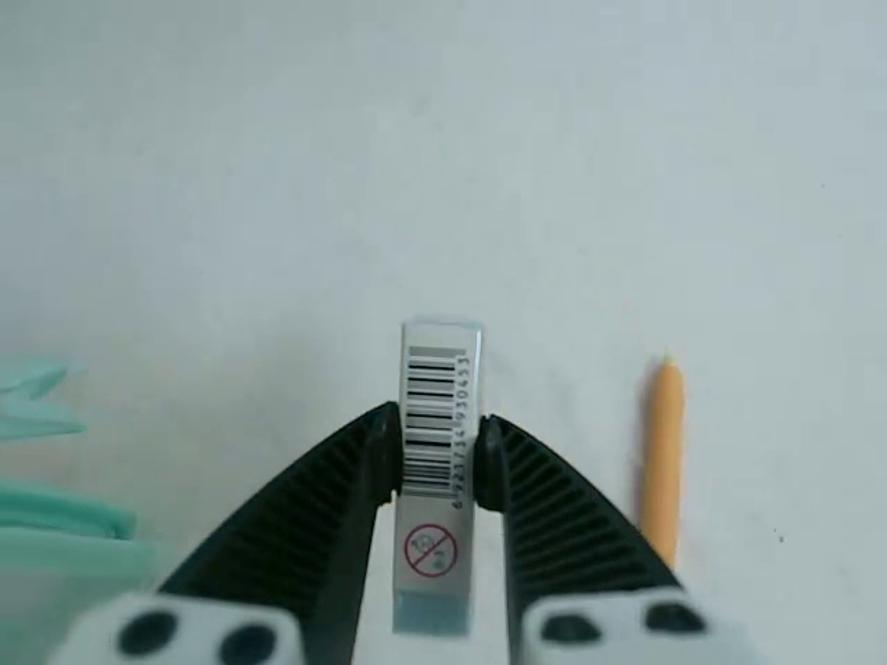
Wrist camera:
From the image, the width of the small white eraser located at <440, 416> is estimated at 1.5 centimeters.
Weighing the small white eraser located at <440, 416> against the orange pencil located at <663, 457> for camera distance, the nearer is the small white eraser.
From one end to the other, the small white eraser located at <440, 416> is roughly 6.8 centimeters.
